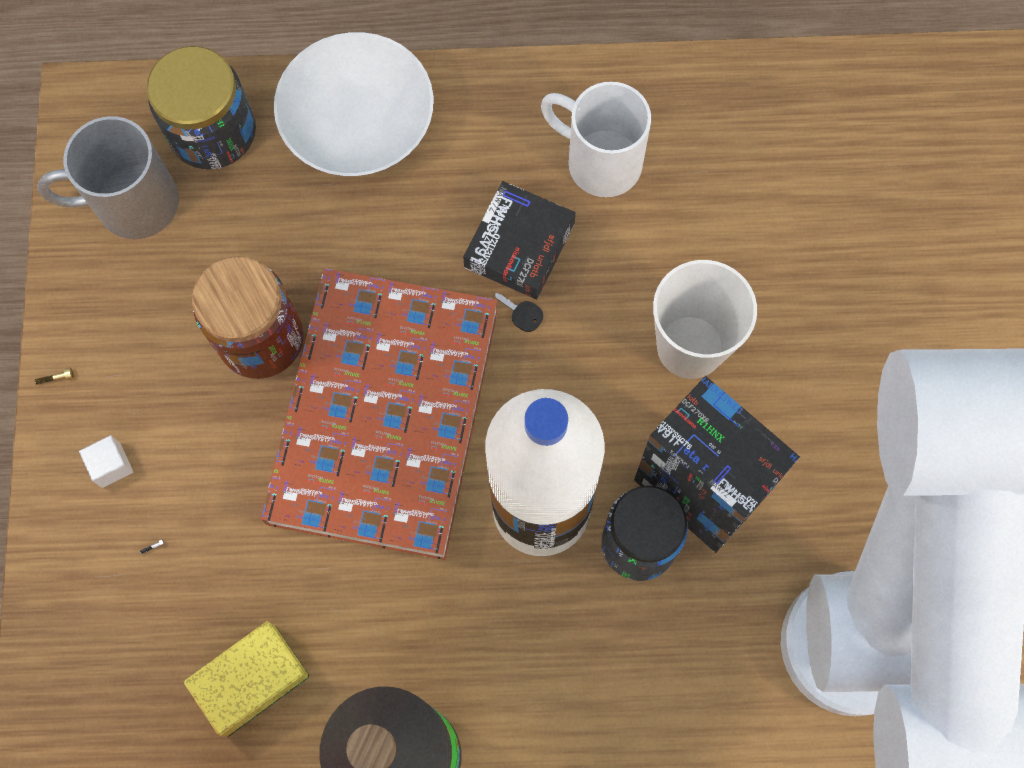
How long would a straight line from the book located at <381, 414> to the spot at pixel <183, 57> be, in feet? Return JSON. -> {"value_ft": 1.2}
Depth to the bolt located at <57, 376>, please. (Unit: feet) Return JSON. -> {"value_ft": 4.1}
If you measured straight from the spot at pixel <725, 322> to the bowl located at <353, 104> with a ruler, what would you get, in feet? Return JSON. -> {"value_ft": 1.4}
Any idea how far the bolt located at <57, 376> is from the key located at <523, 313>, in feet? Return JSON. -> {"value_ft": 1.4}
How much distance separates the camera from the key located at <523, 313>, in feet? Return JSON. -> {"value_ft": 4.1}
